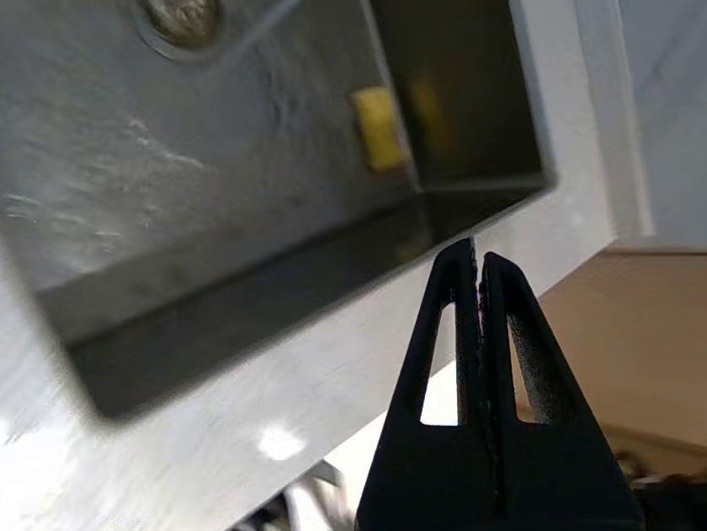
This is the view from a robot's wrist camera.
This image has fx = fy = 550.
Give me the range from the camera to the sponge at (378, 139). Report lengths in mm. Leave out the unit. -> 724
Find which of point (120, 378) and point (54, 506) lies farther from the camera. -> point (120, 378)
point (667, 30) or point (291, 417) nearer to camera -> point (291, 417)
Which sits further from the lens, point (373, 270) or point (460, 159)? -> point (460, 159)
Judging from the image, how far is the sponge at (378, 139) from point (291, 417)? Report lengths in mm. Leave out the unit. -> 436
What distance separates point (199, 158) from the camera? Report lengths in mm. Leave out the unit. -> 595
